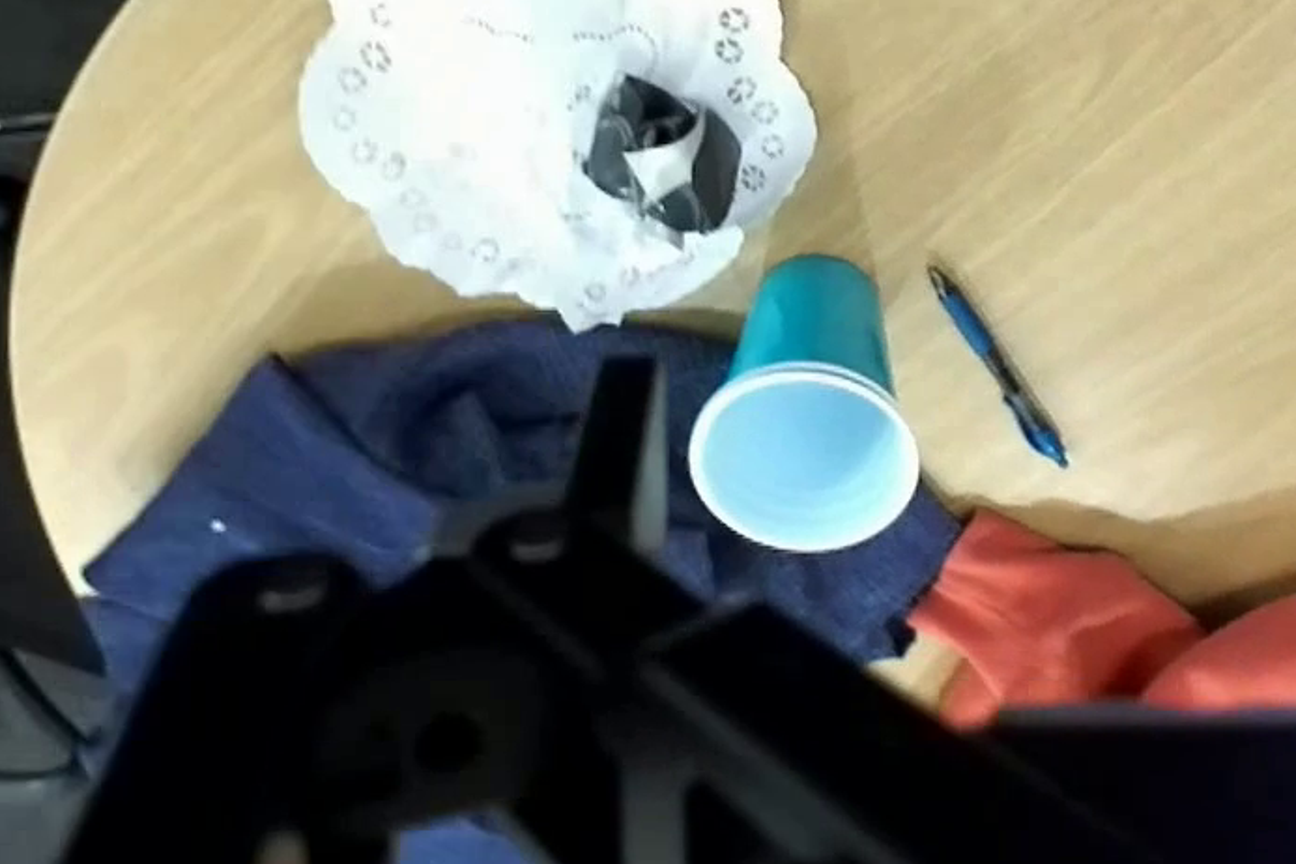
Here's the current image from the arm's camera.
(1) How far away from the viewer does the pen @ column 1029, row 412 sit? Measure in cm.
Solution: 70.3
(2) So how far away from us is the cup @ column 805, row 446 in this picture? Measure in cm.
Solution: 63.6
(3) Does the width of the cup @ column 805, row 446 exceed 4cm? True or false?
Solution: True.
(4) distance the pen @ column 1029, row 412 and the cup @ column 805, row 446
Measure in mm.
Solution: 135
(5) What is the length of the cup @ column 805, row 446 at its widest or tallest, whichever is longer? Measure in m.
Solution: 0.127
